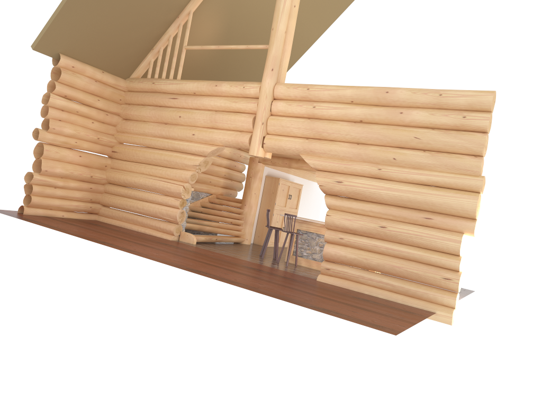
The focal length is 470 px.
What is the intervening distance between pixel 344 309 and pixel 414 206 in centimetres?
309

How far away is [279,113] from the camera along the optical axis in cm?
1167

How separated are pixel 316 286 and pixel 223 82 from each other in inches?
244

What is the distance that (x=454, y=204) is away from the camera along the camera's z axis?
364 inches

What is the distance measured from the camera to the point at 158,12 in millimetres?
13198

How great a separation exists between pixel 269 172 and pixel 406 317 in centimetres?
932

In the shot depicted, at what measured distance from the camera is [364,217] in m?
10.2

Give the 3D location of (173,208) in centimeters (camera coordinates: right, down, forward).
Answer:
(-268, 14, 1297)

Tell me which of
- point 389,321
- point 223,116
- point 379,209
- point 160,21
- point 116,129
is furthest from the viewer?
point 116,129

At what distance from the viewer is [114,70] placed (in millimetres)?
13946

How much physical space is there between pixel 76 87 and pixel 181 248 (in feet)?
18.3

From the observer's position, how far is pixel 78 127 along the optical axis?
1328 centimetres

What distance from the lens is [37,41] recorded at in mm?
11921

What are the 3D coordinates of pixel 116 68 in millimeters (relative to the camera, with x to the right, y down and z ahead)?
(-4574, -4010, 13917)

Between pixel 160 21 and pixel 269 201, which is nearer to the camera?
pixel 160 21

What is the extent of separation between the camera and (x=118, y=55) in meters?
13.6

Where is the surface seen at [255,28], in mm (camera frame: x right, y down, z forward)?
(-526, -5875, 15811)

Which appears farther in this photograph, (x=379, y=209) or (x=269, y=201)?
(x=269, y=201)

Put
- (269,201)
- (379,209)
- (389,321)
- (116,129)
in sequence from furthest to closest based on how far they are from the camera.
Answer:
(269,201) → (116,129) → (379,209) → (389,321)

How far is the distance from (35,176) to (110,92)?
3317mm

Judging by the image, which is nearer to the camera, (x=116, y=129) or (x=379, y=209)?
(x=379, y=209)

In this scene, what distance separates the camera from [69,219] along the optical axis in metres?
13.3

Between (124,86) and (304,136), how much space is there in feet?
21.1
